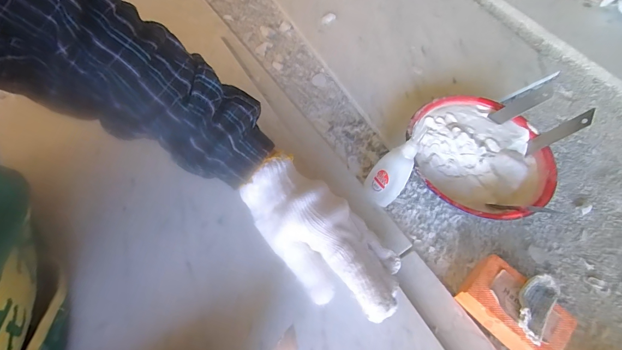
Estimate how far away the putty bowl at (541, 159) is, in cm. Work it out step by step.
Edge pixels: (424, 180), (557, 180)
Real span ~ 16.0 cm
Span in the image = 557 - 424 = 133 px
Focal length ~ 340 px
Depth = focal length * real span / span in the image = 340 * 16.0 / 133 = 40.9 cm
